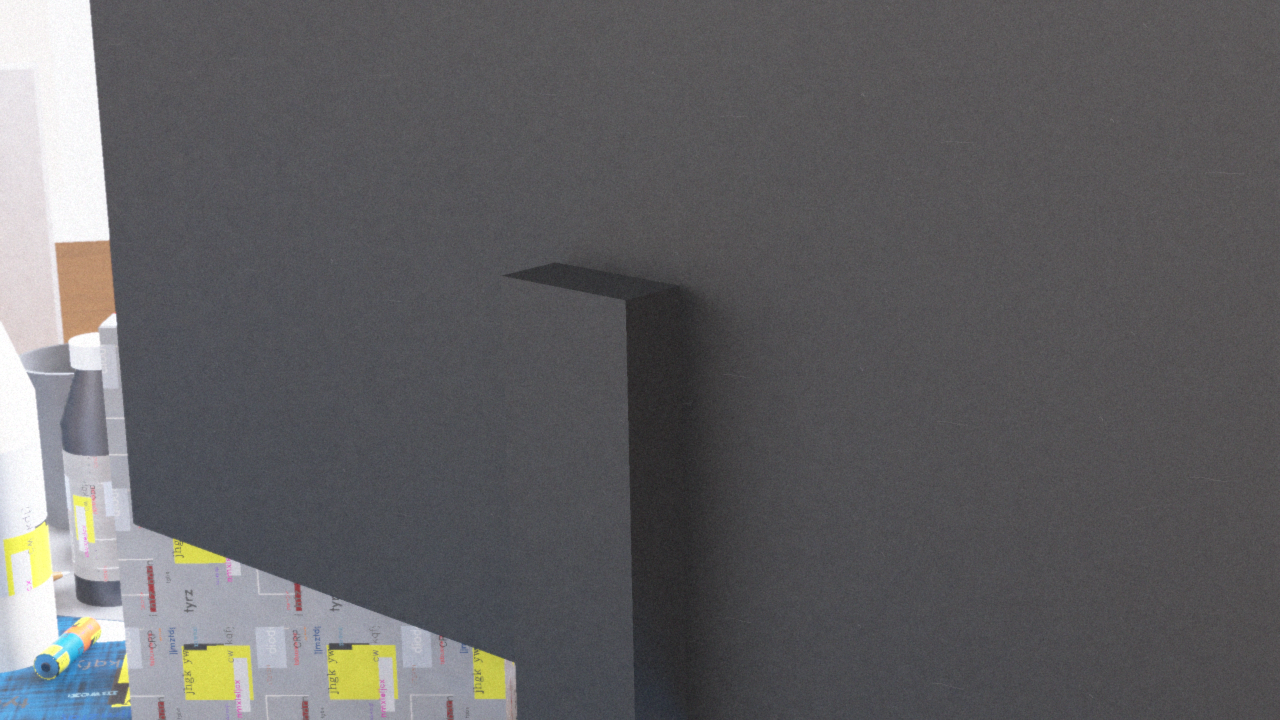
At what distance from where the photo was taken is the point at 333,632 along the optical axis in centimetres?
99.1

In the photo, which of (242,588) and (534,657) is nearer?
(534,657)

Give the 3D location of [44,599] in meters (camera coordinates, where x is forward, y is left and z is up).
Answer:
(1.123, 0.306, -0.123)

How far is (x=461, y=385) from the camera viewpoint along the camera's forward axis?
0.769m

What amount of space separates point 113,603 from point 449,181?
1.752 ft

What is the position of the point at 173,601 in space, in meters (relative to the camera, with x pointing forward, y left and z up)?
(0.990, 0.211, -0.109)

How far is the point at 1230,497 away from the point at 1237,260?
0.206 feet

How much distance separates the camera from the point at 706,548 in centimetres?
70.3

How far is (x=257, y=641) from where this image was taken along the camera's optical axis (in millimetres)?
993

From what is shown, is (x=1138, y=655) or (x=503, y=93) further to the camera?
(x=503, y=93)

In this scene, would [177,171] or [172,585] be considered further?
[172,585]

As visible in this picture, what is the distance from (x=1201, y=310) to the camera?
563 millimetres

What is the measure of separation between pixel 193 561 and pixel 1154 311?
541mm

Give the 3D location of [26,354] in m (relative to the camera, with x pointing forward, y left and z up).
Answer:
(1.331, 0.373, 0.003)

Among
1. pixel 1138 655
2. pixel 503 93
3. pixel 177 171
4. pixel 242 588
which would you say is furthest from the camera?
pixel 242 588

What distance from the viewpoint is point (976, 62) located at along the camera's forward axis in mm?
595

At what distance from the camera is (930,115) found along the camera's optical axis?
23.96 inches

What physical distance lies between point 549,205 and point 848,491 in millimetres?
144

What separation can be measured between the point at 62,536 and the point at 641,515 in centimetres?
71.3

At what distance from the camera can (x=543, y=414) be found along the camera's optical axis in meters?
0.703

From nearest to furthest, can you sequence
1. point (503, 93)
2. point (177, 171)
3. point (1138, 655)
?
point (1138, 655), point (503, 93), point (177, 171)

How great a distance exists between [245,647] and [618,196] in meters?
0.389

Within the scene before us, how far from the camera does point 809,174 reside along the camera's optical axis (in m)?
0.642
